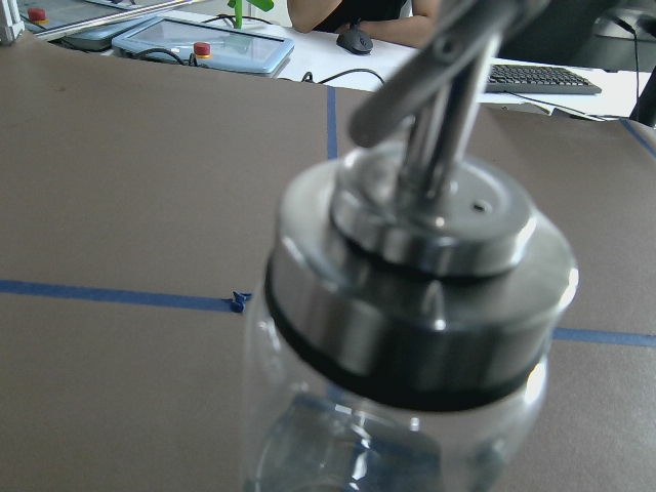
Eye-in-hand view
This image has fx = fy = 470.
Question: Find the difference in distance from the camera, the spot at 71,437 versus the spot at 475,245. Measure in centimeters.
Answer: 13.0 centimeters

